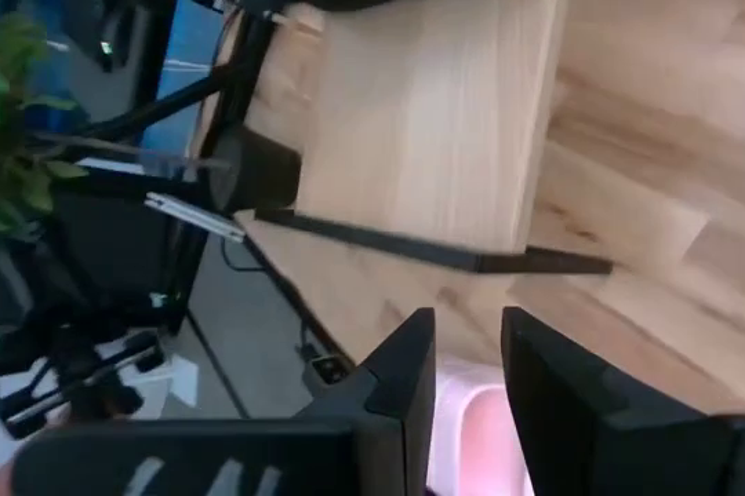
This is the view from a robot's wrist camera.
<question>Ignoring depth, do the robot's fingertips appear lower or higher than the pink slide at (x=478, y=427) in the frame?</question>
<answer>higher</answer>
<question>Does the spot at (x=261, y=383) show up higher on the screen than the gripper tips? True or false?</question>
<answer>false</answer>
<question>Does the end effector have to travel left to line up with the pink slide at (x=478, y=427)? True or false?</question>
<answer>false</answer>
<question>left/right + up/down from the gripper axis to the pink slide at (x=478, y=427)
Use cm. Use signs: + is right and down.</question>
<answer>2.3, 18.7</answer>
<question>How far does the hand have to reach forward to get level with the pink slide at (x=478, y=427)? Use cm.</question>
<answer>17.2</answer>
